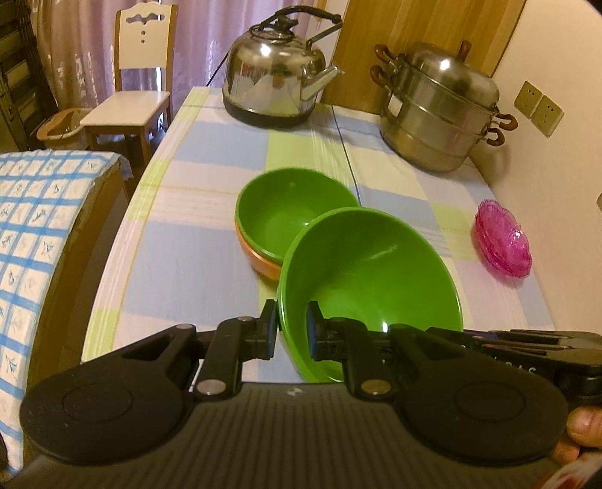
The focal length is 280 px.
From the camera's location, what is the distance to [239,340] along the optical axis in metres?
0.088

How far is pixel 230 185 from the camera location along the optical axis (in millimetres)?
472

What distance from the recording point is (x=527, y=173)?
0.548 meters

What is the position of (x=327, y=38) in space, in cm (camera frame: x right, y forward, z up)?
(9.3, 64.0, 56.0)

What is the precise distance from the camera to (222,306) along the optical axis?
1.116 feet

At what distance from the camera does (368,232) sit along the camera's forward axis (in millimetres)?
219

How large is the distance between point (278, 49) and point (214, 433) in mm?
619

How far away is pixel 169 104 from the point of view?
55.87 inches

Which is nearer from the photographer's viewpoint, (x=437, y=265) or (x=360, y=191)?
(x=437, y=265)

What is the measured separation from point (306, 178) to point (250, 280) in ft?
0.525

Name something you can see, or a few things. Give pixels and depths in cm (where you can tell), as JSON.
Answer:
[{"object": "steel kettle", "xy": [277, 68], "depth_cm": 50.6}, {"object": "pink ribbed glass dishes", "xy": [504, 243]}, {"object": "orange bowl", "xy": [260, 260], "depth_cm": 30.7}, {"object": "checked tablecloth", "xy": [203, 271], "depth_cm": 36.4}, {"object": "large green plastic bowl", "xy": [371, 278], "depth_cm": 23.4}, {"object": "smaller green bowl", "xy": [290, 214], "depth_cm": 39.8}]

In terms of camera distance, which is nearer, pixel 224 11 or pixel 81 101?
pixel 224 11

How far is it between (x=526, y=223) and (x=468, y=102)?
35.7cm

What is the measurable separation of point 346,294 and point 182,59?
1.665 metres

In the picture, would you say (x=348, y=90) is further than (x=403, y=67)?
Yes

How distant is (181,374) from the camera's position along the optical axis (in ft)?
0.243

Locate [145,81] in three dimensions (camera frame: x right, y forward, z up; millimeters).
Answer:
(-907, 1345, 963)

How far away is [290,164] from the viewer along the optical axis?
544 mm
